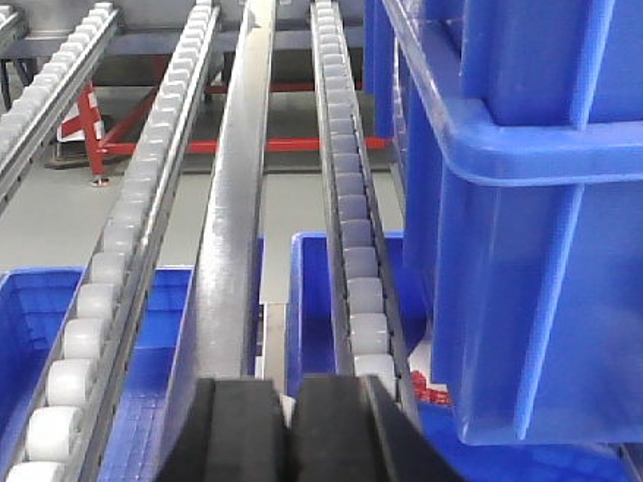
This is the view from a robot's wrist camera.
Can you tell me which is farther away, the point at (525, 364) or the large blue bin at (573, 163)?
It's the point at (525, 364).
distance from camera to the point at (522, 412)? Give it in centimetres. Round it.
Approximately 34 cm.
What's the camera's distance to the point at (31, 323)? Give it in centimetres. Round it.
Somewhere near 103 cm.
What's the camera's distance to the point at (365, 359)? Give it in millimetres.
400 mm from the camera.
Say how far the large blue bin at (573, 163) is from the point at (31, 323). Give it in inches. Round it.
They're about 37 in apart.
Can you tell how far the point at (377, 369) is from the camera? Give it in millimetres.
Looks like 394 mm.
